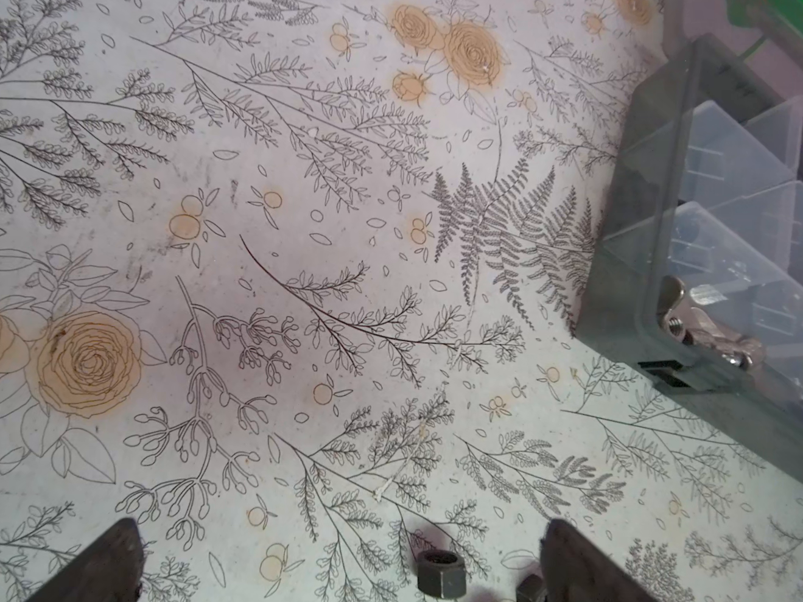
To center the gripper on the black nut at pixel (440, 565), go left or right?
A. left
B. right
B
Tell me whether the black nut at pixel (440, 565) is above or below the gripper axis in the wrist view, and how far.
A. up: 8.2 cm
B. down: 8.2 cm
B
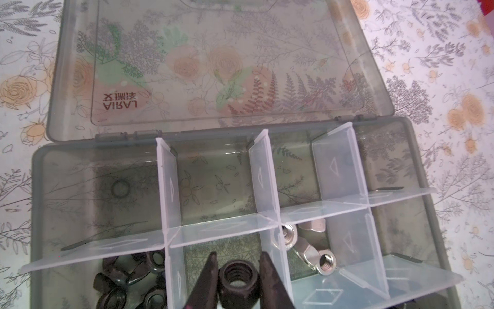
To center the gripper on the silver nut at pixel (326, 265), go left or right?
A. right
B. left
A
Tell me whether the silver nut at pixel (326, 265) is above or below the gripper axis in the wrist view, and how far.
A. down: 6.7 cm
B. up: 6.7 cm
A
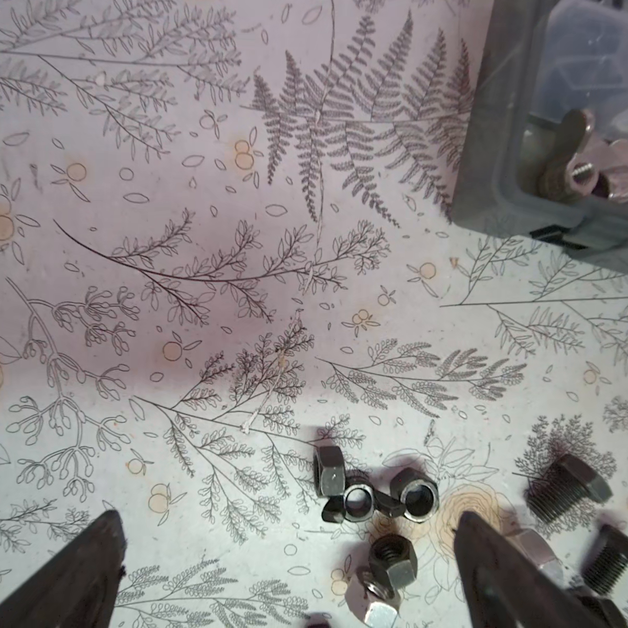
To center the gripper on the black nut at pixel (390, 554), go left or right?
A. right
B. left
A
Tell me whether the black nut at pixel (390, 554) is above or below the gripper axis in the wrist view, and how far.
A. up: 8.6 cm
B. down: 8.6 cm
B
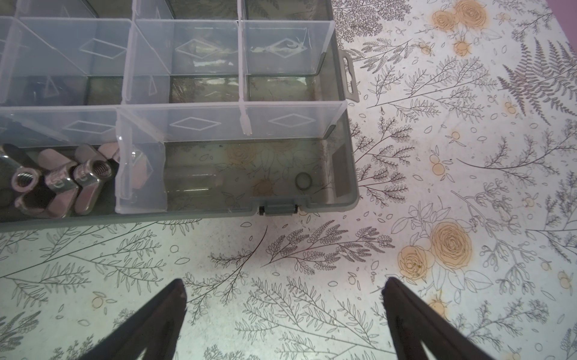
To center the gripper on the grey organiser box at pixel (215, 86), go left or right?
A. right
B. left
B
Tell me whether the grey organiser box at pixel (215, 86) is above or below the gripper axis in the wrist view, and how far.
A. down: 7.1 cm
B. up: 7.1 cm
B
